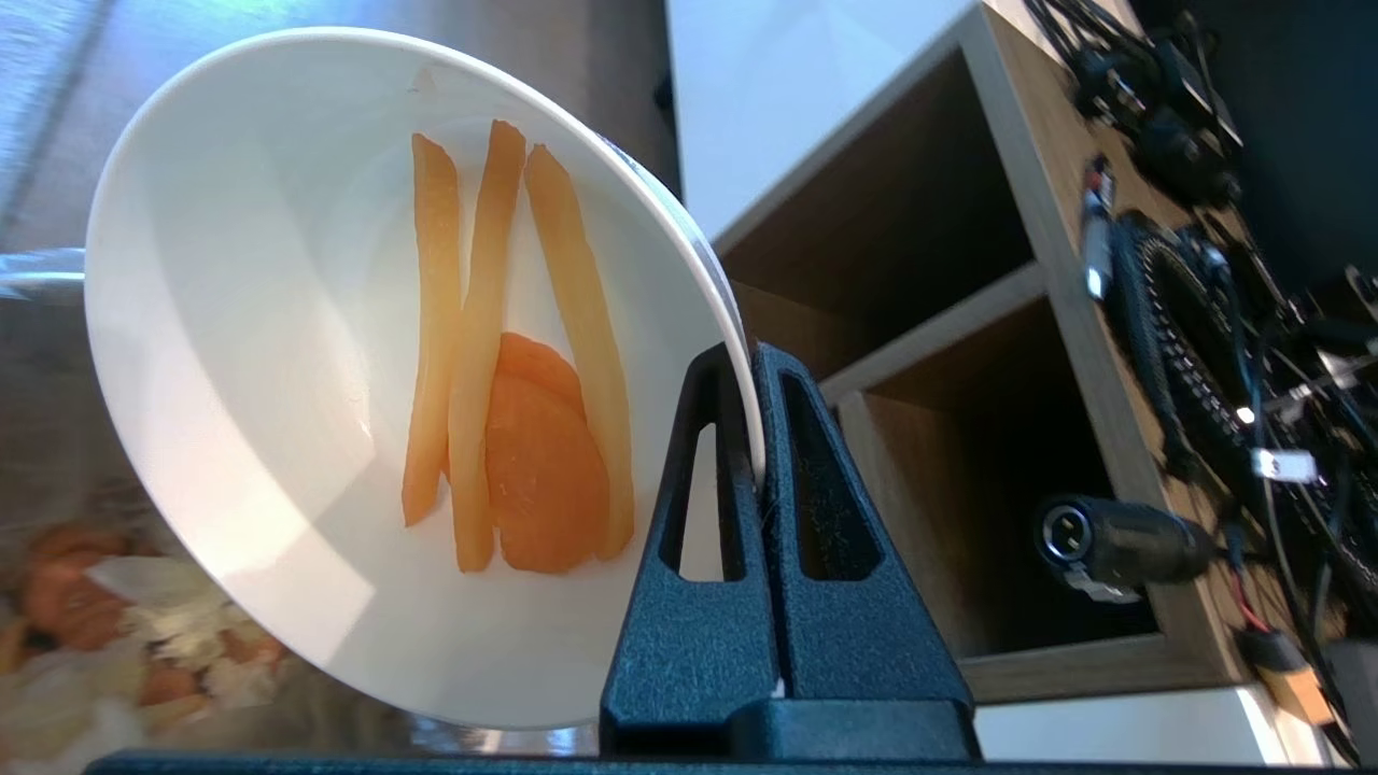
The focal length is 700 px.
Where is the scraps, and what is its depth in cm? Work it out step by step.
Location: (517, 432)
Endpoints: (533, 340), (555, 571)
Apparent size = sqrt((555 - 533)^2 + (571 - 340)^2) = 232 px
Real size: about 5.2 cm
Distance from the camera = focal length * real size / apparent size = 700 * 5.2 / 232 = 15.7 cm
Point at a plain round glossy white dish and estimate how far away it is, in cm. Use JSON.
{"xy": [268, 365], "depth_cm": 14.0}
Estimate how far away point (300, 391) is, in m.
0.146
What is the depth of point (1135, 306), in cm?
28.4
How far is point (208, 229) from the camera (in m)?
0.121
